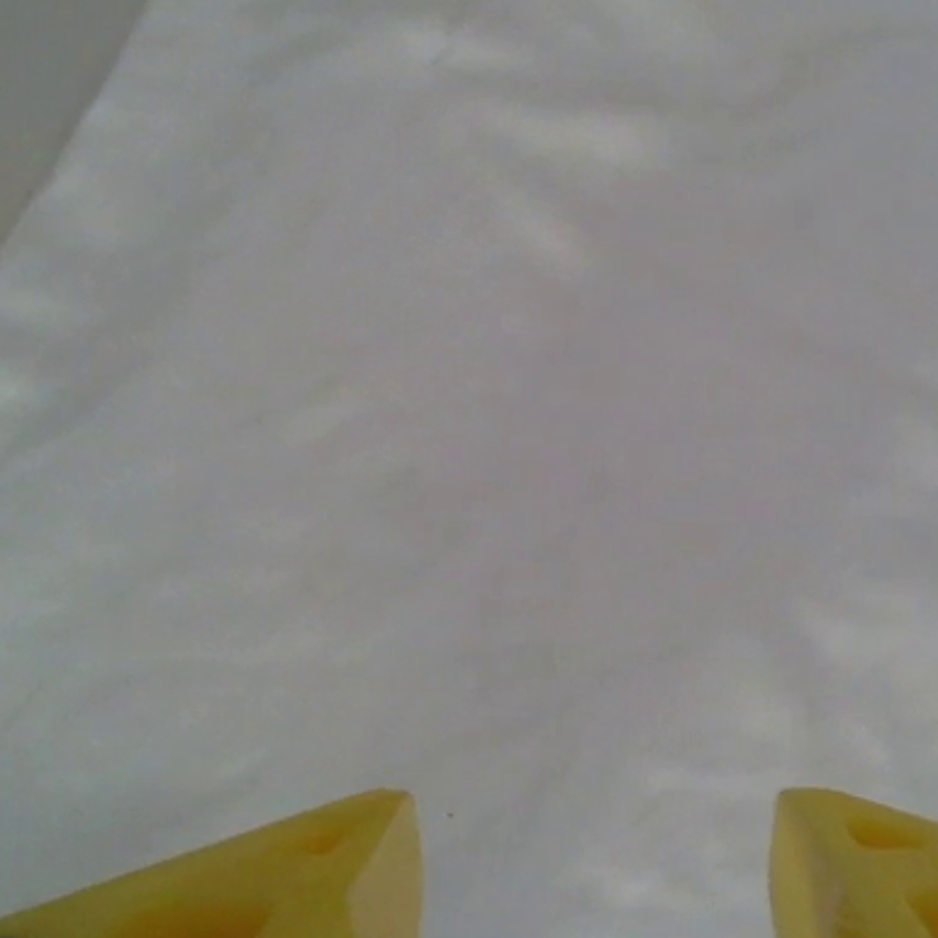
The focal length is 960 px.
> Tell the distance of the fingers tips to the white fabric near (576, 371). I need it in inches. Answer in JSON.
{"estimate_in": 9.0}
